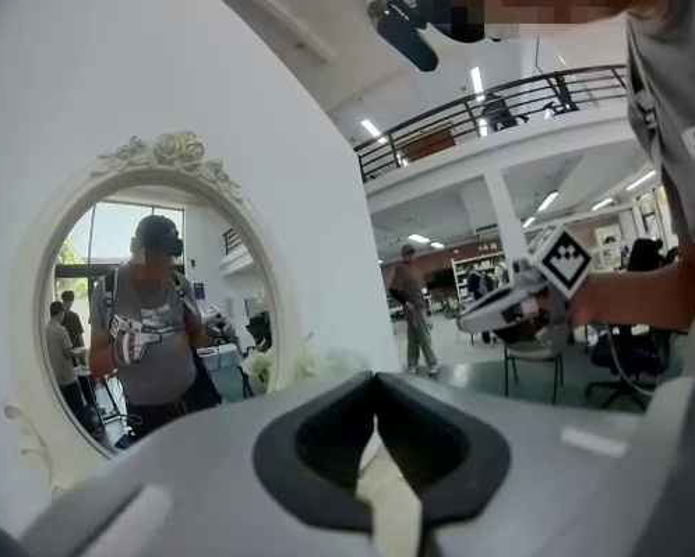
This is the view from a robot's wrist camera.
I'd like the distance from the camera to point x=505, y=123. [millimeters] 1969
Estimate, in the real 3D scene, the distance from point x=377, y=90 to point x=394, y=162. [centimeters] 163.2
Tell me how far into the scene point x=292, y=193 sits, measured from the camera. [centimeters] 69.8
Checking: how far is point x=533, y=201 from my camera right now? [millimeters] 2996
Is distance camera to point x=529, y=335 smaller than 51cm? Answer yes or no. yes
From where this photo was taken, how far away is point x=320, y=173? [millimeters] 861
